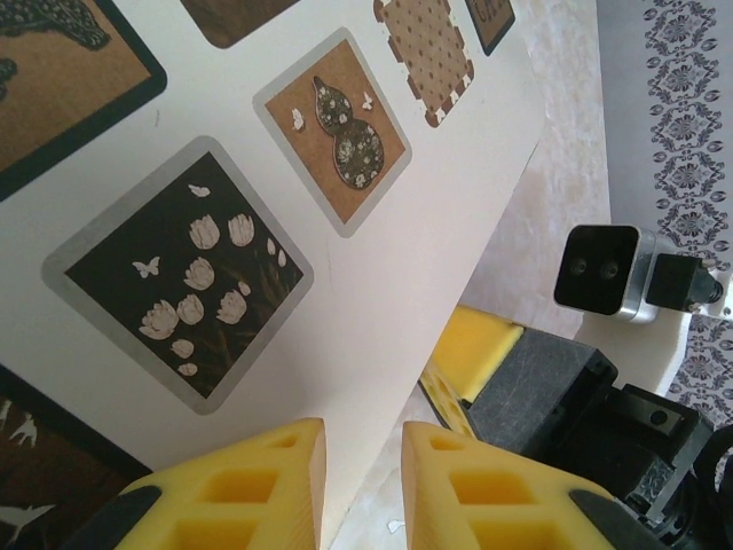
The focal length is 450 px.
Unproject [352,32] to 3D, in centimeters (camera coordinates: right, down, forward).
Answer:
(-0.2, -6.2, 11.3)

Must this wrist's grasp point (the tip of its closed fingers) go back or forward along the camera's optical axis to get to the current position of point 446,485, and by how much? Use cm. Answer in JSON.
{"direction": "back", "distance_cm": 2.8}

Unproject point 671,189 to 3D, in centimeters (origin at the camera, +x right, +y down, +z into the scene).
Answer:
(39.6, -11.3, 56.5)

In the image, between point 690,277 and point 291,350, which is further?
point 690,277

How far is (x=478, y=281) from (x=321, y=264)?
0.23m

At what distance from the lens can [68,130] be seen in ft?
0.23

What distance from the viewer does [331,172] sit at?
0.11 m

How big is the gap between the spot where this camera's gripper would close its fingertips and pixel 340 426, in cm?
1.4

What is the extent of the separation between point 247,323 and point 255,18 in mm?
63

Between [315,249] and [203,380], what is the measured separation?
0.04 meters

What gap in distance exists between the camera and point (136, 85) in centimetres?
7.6

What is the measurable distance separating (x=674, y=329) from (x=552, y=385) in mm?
67

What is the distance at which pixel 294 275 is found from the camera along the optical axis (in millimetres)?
99

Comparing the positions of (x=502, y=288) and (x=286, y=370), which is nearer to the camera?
(x=286, y=370)

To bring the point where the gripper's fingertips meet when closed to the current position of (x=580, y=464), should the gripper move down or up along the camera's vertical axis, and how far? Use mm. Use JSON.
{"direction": "down", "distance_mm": 35}

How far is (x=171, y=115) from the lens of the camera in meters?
0.08

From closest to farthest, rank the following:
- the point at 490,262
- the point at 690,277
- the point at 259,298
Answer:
the point at 259,298 < the point at 690,277 < the point at 490,262

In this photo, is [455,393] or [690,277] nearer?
[455,393]

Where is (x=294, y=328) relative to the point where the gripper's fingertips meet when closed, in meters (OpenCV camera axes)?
(-0.015, -0.024, 0.004)

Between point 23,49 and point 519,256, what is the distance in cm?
35.4

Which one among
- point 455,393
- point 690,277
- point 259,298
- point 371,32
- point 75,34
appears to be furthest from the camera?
point 690,277

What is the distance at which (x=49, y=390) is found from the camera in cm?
6.6

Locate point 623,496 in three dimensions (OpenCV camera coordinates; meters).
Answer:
(0.088, 0.073, 0.148)

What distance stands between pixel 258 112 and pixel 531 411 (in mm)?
139

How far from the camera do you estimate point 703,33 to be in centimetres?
53.3

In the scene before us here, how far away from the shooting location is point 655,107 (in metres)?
0.57

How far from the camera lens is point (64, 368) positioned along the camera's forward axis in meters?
0.07
